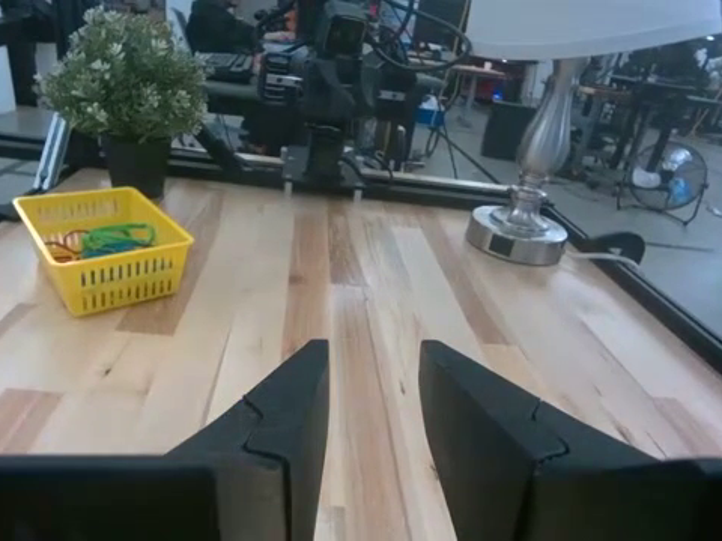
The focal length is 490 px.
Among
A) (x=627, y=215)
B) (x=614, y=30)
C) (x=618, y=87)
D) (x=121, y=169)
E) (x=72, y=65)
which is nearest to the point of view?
(x=614, y=30)

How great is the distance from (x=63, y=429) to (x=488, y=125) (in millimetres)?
4334

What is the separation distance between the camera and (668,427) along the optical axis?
0.383 meters

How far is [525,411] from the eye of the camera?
73 millimetres

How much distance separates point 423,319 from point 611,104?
4.394m

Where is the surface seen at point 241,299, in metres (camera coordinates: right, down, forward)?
(-0.111, 0.027, 0.446)

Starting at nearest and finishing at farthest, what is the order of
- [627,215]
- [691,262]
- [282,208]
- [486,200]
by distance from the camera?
1. [282,208]
2. [486,200]
3. [691,262]
4. [627,215]

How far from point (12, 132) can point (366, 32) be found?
57.5 centimetres

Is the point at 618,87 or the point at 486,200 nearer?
the point at 486,200

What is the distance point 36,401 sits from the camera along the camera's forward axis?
11.66 inches

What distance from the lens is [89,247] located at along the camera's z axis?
0.440 metres

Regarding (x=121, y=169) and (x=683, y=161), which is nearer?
(x=121, y=169)

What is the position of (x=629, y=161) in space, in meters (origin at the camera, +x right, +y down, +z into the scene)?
(2.230, -0.908, 4.204)

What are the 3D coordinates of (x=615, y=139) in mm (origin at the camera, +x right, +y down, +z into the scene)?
(2130, -1103, 4225)

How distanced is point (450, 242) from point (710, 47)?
14.568ft

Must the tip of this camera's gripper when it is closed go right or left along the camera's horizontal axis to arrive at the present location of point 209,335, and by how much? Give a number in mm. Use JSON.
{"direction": "left", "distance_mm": 127}

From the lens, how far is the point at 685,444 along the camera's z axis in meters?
0.370

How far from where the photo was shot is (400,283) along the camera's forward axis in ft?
1.729

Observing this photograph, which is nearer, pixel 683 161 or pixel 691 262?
pixel 691 262

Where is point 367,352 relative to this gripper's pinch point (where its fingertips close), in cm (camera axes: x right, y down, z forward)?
(0.1, 4.9, 29.8)

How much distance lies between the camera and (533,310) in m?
0.522

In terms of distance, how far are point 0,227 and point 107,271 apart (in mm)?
226

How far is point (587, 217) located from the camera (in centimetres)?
362.6

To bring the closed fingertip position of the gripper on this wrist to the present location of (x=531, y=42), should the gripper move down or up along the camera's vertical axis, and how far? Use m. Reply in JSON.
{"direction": "up", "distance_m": 0.242}

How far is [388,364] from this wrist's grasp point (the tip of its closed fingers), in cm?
29.4

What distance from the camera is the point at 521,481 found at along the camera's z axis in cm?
6.4

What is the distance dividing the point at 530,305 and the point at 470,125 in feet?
13.175
